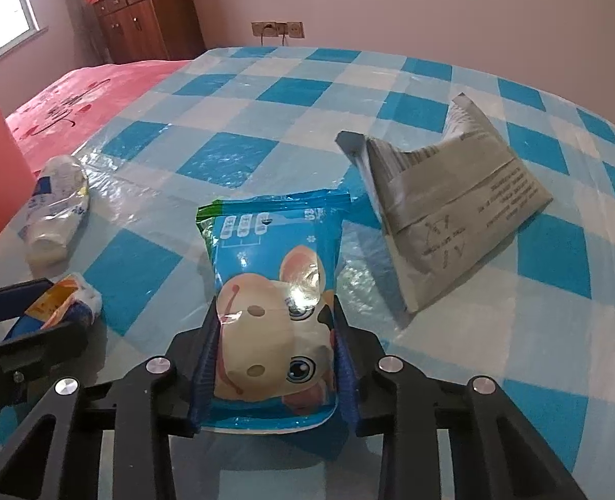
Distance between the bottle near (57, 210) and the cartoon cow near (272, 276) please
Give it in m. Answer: 0.173
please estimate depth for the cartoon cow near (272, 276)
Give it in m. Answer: 0.105
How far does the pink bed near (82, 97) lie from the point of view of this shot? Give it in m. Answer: 0.689
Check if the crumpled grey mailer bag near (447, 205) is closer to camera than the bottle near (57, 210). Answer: Yes
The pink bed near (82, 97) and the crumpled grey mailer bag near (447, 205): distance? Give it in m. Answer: 1.018
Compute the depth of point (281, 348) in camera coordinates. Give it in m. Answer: 0.090
